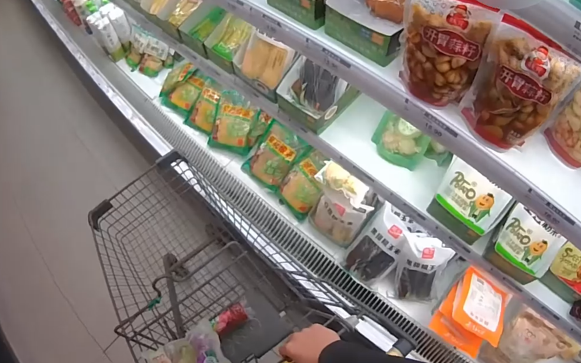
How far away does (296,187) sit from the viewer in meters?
1.137

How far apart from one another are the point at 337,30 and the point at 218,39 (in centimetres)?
54.5

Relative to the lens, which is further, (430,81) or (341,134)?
(341,134)

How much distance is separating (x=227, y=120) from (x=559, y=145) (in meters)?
1.042

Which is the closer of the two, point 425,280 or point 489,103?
point 489,103

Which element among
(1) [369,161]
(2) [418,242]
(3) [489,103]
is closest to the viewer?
(3) [489,103]

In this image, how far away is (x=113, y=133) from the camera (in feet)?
6.445

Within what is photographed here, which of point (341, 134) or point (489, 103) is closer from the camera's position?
point (489, 103)

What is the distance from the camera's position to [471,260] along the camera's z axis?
0.737m

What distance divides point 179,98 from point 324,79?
2.412ft

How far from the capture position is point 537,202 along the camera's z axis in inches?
18.20

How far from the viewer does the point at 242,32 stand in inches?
39.55

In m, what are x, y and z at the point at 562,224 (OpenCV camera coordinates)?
(0.417, 0.074, 0.441)

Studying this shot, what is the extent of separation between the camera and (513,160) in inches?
18.89

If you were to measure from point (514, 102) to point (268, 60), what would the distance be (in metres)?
0.615

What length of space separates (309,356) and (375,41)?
0.532 metres

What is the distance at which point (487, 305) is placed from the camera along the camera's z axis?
0.834m

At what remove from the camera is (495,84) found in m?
0.425

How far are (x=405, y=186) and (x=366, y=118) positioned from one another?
20.1 centimetres

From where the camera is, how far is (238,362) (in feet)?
2.478

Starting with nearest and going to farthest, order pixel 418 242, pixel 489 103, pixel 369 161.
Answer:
pixel 489 103
pixel 369 161
pixel 418 242

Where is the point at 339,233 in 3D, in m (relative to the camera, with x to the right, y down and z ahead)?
(0.143, 0.153, 1.049)

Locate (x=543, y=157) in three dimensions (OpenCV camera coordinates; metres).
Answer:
(0.405, -0.034, 0.479)
